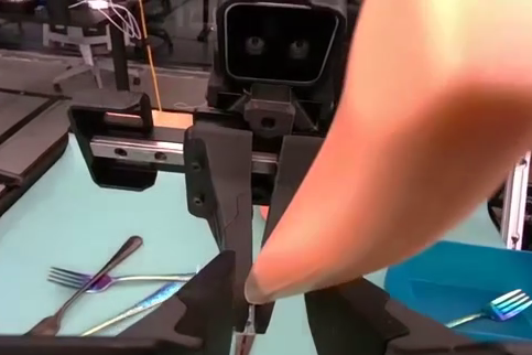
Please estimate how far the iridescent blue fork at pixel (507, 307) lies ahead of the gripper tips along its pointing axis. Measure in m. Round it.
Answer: 0.24 meters.
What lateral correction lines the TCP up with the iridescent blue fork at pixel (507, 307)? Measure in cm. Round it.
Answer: Right by 30 centimeters.
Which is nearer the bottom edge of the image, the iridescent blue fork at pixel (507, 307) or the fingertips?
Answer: The iridescent blue fork at pixel (507, 307).
